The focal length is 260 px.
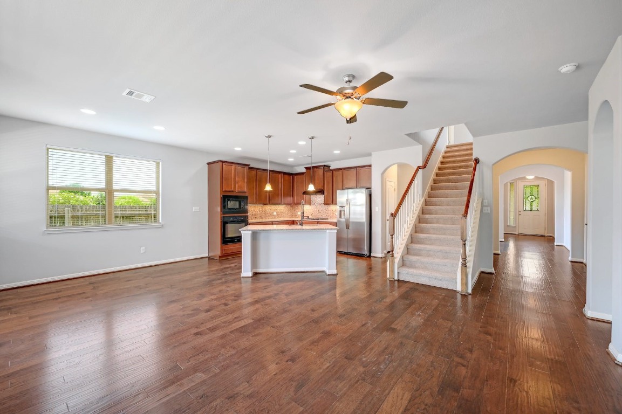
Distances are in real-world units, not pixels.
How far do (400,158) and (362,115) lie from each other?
2.65 metres

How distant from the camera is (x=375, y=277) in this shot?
476 cm

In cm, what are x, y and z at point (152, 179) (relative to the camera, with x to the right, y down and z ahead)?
(-352, -62, 578)

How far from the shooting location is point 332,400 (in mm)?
1773

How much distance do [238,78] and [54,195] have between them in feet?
14.1

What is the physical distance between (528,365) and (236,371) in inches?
94.4

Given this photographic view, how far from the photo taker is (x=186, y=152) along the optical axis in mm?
6297

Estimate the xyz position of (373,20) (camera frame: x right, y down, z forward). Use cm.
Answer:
(47, -141, 196)

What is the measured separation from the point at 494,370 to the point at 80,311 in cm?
451

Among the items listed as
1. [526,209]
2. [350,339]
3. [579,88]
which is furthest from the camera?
[526,209]

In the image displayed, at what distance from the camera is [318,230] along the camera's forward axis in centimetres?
503

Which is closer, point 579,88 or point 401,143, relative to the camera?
point 579,88

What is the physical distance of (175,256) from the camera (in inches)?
240

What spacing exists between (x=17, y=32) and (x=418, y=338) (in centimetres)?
439

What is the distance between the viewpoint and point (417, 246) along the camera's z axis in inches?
193

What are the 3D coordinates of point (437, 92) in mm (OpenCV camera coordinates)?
(1569, -1413, 3227)

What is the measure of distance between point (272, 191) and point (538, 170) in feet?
29.5

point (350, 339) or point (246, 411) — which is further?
point (350, 339)

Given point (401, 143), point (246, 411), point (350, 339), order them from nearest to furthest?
point (246, 411)
point (350, 339)
point (401, 143)

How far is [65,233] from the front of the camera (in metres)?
4.63

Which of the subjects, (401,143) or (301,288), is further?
(401,143)

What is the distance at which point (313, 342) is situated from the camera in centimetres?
254

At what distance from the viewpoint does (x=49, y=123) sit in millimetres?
4457
